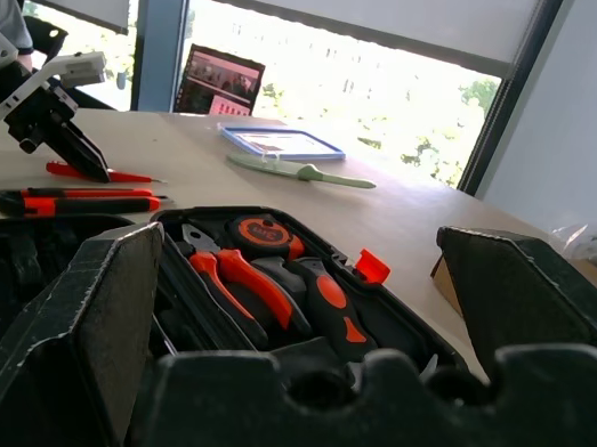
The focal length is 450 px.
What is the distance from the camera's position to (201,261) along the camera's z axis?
32.0cm

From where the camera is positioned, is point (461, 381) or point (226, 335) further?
point (226, 335)

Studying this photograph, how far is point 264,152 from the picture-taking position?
70.4 cm

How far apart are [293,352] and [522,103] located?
1.057m

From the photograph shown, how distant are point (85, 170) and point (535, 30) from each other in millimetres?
1029

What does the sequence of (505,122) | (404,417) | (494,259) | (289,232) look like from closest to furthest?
1. (404,417)
2. (494,259)
3. (289,232)
4. (505,122)

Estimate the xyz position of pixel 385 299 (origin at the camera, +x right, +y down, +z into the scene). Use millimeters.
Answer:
(64, 57, 342)

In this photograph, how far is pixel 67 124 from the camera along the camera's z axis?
424mm

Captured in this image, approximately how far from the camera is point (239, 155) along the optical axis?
62.9cm

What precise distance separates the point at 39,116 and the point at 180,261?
223 millimetres

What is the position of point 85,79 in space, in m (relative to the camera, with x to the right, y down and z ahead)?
(-0.209, -0.141, 0.427)

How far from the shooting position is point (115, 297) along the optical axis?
2.70 inches

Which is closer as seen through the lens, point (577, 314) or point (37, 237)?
point (577, 314)

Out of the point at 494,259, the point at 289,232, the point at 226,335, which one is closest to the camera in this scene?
the point at 494,259

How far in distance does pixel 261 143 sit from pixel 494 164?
0.712 metres

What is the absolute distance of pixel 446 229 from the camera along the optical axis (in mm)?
102

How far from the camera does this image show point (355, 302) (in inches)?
13.14

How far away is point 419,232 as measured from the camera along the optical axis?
57.1 cm

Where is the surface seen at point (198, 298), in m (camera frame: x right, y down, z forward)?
(-0.064, 0.047, 0.283)

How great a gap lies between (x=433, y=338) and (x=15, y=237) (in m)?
0.298

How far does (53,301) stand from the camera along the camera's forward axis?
0.061 m

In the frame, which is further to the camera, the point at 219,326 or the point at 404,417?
the point at 219,326

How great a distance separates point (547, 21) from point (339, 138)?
1.800 ft
